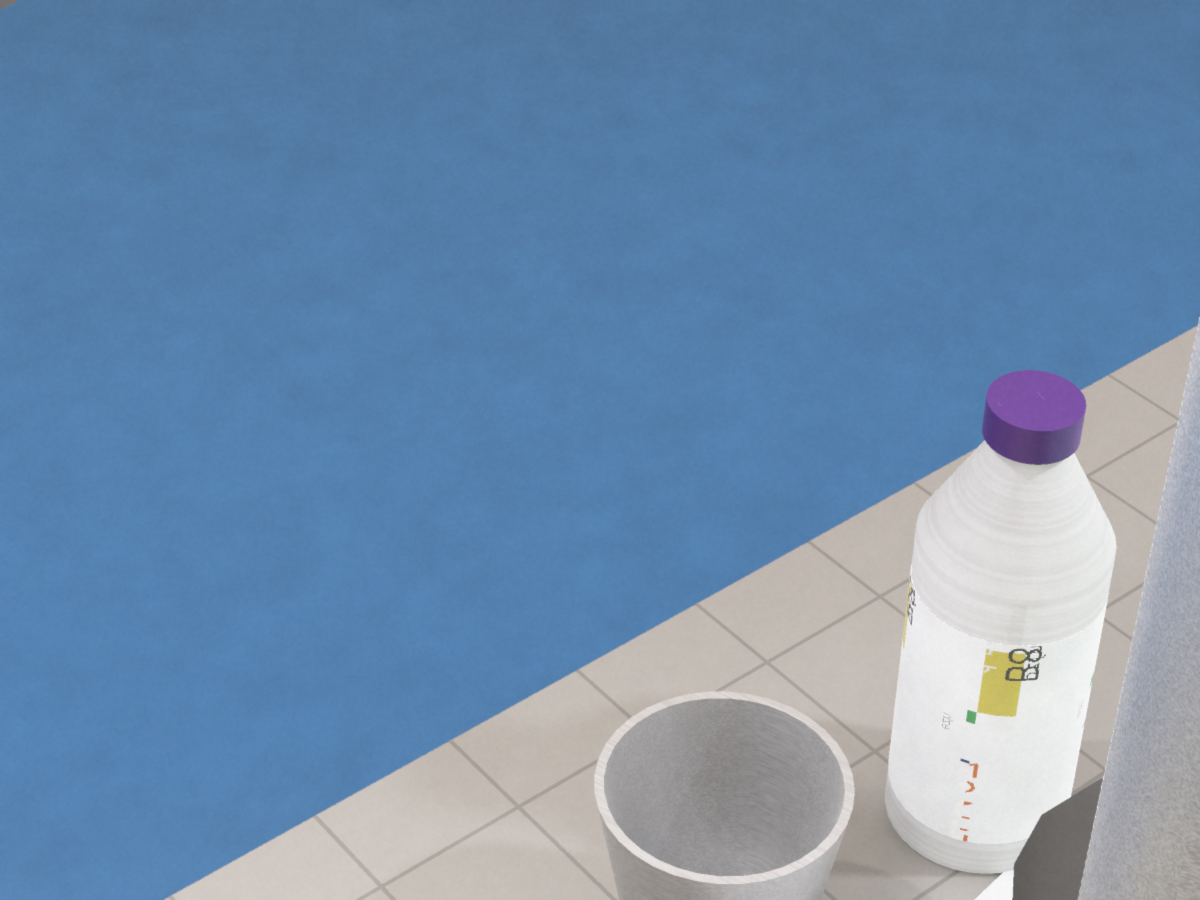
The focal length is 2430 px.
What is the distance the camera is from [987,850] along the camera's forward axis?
2.674ft

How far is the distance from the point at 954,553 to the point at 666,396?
129.0 cm

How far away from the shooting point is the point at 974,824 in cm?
80.8

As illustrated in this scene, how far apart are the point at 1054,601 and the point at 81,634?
3.912ft

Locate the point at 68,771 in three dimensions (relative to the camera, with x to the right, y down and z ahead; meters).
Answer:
(-0.373, 0.226, 1.703)

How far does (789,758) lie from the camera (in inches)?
30.84

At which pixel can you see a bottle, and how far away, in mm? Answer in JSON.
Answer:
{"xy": [1000, 633], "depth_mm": 753}

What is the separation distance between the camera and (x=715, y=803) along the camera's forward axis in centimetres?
80.3

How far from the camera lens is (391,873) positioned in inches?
32.41

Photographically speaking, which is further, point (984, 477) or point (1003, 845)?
point (1003, 845)

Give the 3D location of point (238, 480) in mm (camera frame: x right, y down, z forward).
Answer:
(-290, 25, 1950)

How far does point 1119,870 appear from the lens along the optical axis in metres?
0.51

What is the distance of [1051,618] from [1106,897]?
237mm

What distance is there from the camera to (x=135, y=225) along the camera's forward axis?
2231 mm

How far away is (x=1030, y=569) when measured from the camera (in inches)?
29.18

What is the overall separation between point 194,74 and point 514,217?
416 mm

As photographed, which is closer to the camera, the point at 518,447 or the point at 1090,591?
the point at 1090,591
